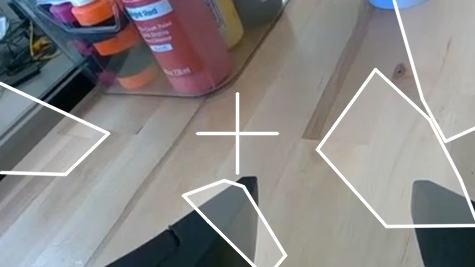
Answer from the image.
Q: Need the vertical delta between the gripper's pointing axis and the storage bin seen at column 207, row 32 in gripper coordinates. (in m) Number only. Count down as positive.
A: -0.017
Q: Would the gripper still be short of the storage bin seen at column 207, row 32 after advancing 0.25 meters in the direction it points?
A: No
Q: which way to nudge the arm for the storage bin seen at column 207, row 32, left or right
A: left
